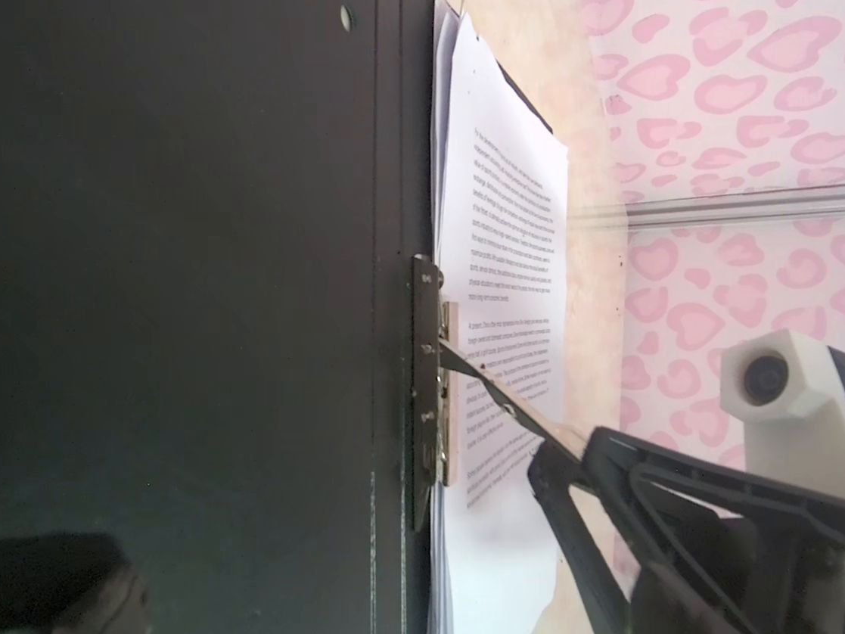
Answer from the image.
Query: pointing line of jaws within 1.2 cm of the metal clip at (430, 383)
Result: No
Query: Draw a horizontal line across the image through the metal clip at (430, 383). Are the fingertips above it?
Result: No.
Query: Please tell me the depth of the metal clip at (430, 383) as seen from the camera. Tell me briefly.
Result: The camera is 19 cm from the metal clip at (430, 383).
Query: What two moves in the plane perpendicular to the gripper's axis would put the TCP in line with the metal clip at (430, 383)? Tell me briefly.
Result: It's 2 cm to the right and 2 cm down.
